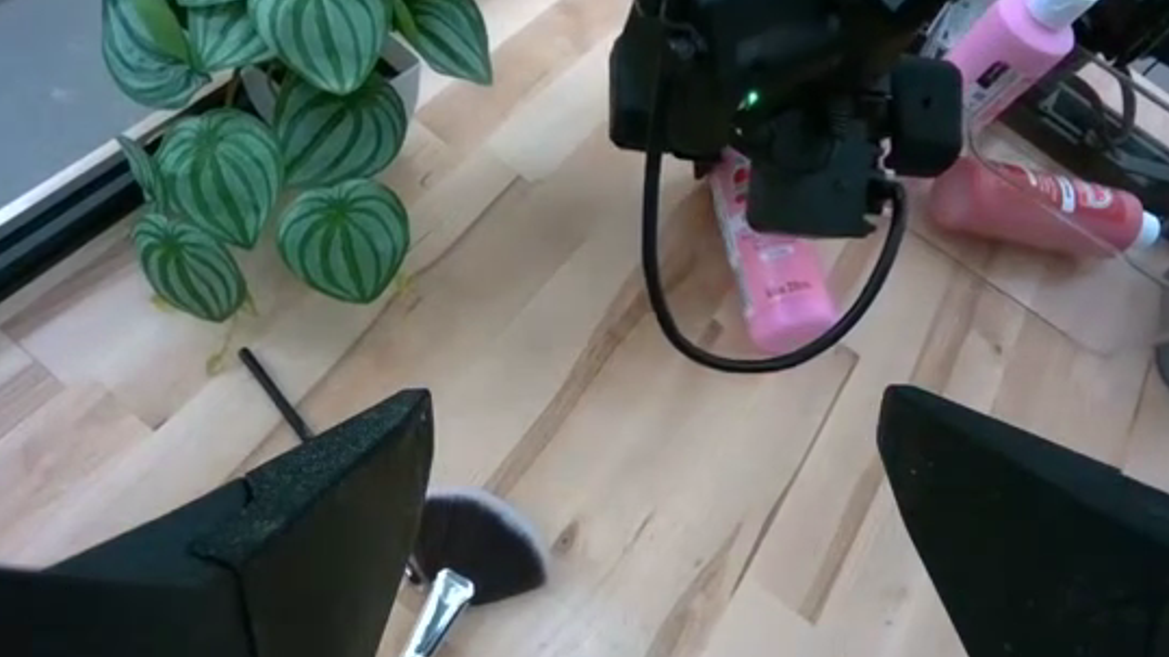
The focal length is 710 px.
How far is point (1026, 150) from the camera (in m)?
0.555
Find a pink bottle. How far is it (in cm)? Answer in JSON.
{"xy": [1013, 46], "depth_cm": 38.4}
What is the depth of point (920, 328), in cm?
45.2
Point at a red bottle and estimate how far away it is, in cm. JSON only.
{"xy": [1009, 202], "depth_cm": 46.0}
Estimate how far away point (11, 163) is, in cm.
123.8
